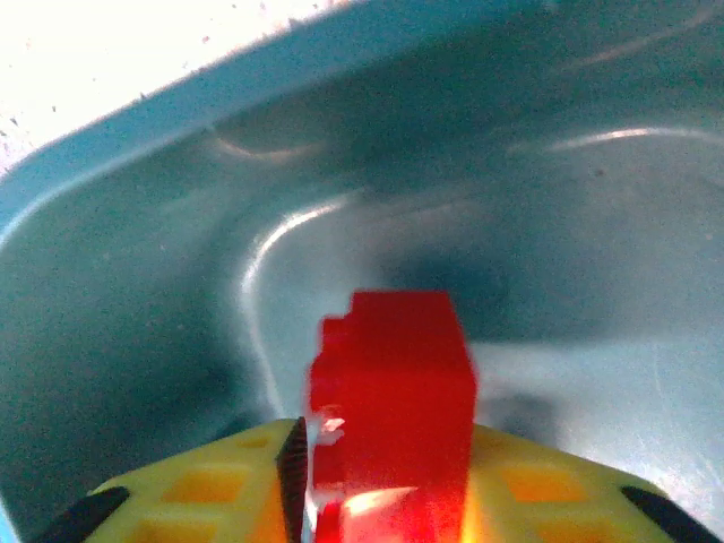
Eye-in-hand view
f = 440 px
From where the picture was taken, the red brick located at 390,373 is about 6 cm away.
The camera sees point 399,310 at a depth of 8 cm.
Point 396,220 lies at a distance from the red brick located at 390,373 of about 5 cm.
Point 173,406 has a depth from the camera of 11 cm.
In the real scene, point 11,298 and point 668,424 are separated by 13 cm, point to point.
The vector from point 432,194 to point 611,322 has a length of 5 cm.
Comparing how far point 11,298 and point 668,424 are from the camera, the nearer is point 11,298.
